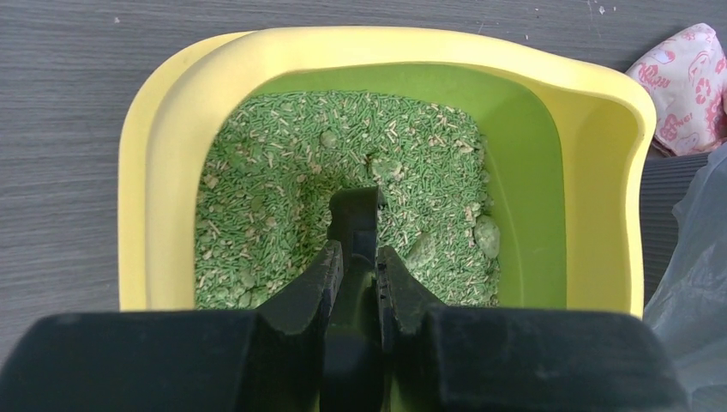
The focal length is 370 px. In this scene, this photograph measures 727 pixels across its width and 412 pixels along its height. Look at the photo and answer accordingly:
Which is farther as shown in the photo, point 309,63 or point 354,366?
point 309,63

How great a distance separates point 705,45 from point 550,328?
1.741 feet

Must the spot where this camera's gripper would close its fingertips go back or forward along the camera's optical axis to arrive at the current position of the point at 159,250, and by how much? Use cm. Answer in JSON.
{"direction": "back", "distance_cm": 3.2}

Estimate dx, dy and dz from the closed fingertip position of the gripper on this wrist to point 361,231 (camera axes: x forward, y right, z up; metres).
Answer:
(0.027, 0.002, 0.007)

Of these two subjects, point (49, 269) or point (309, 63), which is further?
point (49, 269)

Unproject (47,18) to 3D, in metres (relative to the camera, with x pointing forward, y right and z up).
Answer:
(0.215, -0.185, 0.111)

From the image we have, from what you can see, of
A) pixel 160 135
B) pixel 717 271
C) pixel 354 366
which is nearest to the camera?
pixel 354 366

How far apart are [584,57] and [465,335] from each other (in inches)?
17.15

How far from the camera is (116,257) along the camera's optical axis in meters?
0.23

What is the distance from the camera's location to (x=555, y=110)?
240mm

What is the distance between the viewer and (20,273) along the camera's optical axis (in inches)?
8.45

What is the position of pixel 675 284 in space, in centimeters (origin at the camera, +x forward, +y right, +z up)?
(23.3, 19.9, -4.8)

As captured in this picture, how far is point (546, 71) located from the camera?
0.555 ft

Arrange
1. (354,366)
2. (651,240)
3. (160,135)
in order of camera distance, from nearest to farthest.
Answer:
(354,366) < (160,135) < (651,240)

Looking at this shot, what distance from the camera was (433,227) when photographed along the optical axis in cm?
29.4

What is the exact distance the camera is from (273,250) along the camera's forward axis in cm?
24.7

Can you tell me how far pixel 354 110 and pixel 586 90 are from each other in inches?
5.64

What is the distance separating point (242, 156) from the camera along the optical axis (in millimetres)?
234

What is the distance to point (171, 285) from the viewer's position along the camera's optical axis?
11.9 centimetres

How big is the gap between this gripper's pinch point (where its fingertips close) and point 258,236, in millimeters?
115

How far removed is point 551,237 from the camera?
271mm

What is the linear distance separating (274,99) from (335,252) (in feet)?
0.48

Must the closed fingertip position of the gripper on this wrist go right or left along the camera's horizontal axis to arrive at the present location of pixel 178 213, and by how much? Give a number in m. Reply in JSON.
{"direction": "left", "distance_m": 0.057}

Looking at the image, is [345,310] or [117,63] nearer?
[345,310]

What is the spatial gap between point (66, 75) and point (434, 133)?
24.4 cm

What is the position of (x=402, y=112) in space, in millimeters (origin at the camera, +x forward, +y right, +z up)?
(276, 29, 71)

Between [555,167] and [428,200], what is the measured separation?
3.63 inches
